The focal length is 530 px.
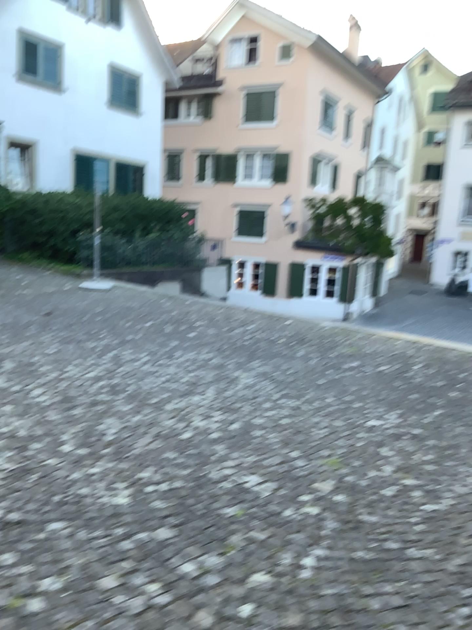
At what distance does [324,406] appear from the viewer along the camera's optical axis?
4.58 metres

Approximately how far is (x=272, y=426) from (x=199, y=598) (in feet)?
6.75

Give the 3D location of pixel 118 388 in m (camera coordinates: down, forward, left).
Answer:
(0.67, 4.41, 0.98)

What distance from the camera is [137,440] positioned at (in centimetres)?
335

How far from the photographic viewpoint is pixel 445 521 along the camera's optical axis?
272cm

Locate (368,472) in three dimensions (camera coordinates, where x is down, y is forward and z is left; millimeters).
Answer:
(1007, 3246, -820)

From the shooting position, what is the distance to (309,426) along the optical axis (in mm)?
4016

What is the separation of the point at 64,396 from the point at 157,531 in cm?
204

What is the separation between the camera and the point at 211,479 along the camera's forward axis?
9.51 ft

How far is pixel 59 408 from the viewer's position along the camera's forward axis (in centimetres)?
380

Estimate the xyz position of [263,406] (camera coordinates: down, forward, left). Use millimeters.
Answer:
(812, 4391, -232)

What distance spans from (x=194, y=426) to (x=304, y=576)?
1735 millimetres

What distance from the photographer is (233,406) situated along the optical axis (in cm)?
431

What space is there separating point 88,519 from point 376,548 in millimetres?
1295

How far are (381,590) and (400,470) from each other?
1354 mm

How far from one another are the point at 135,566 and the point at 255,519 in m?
0.67

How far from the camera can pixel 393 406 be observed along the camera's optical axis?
15.9 ft

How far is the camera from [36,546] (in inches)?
83.7
